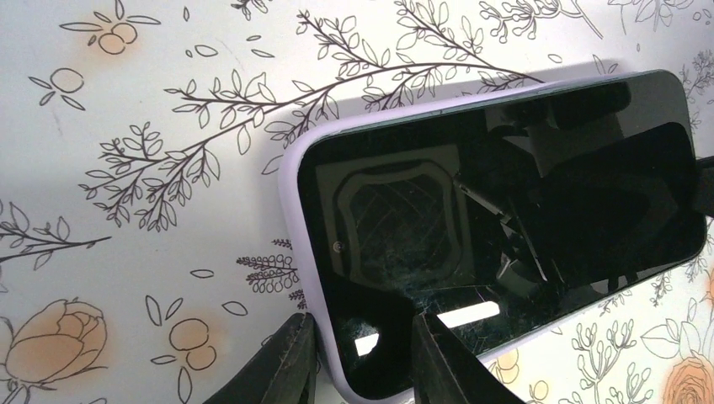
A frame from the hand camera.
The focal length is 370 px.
the phone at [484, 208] from gripper fingertips (centimetres): 5.0
the lilac case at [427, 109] sideways correction (centimetres): 1.7 to the right
remaining TCP advance to the lilac case (centimetres): 3.4
